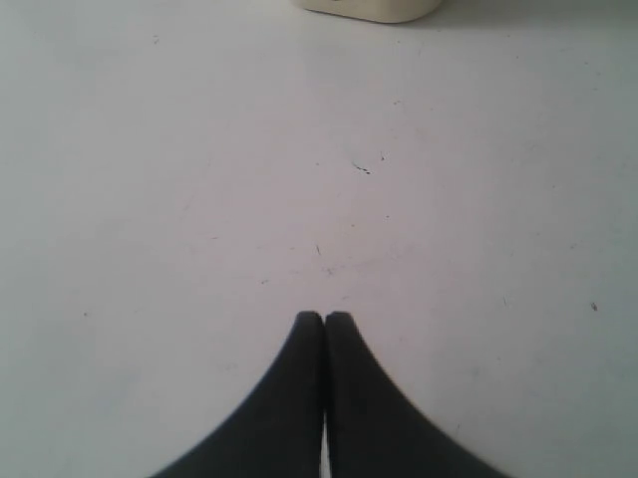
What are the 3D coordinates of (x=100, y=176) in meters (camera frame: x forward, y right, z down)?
(0.346, -0.152, -0.028)

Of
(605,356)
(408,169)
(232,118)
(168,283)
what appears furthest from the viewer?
(232,118)

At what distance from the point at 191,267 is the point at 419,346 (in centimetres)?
13.4

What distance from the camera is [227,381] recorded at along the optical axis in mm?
239

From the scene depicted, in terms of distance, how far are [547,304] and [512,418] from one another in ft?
0.21

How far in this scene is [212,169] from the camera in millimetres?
343

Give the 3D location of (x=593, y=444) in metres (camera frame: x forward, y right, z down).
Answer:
(0.216, 0.121, 0.100)

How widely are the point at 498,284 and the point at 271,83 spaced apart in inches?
9.77

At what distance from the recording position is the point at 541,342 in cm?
24.1

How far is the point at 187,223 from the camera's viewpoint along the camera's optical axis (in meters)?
0.31

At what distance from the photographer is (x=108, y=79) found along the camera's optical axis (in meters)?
0.43

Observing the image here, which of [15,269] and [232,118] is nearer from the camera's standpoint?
[15,269]

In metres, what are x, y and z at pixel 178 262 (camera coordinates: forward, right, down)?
(0.288, -0.081, 0.027)

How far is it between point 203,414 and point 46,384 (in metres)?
0.08

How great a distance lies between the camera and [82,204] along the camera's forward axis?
1.078 ft

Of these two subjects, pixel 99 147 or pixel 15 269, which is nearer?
pixel 15 269

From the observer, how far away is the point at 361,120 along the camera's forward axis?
36.7 cm

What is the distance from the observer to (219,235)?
0.30 meters

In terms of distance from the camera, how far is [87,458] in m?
0.22

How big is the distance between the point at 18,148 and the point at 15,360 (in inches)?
7.31

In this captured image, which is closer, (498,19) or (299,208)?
(299,208)

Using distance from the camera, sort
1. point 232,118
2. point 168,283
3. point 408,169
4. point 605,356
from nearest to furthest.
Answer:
point 605,356
point 168,283
point 408,169
point 232,118

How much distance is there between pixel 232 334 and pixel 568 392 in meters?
0.16
